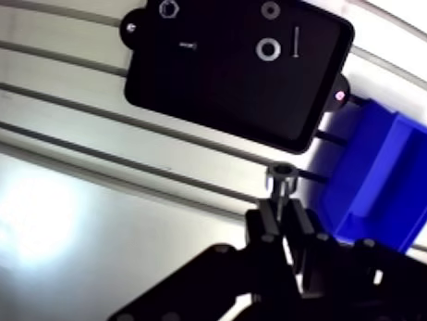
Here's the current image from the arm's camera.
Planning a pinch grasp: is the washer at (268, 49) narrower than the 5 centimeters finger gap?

Yes.

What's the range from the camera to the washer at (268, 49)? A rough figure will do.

Around 33 centimeters.

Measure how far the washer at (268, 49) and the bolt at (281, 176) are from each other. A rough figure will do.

Just about 21 centimeters.

